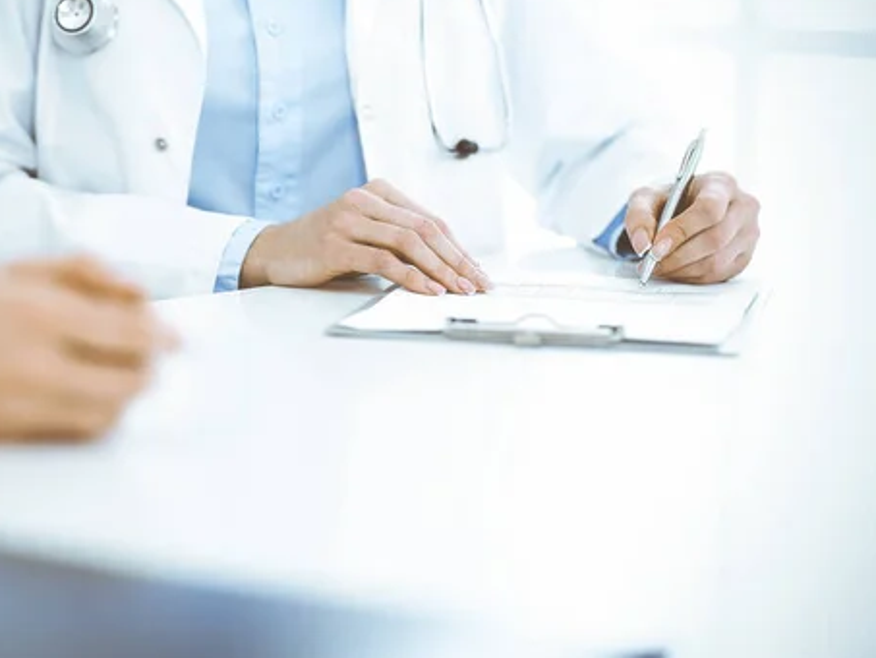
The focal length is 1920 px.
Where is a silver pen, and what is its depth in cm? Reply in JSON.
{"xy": [675, 196], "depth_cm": 119.8}
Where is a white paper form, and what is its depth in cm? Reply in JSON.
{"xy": [575, 308], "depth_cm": 109.2}
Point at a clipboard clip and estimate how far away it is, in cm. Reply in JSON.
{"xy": [532, 331], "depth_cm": 100.8}
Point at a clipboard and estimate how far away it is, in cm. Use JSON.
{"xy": [554, 333], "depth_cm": 100.7}
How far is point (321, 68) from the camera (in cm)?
140.6
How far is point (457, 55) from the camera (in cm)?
143.2
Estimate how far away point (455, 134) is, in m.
1.423
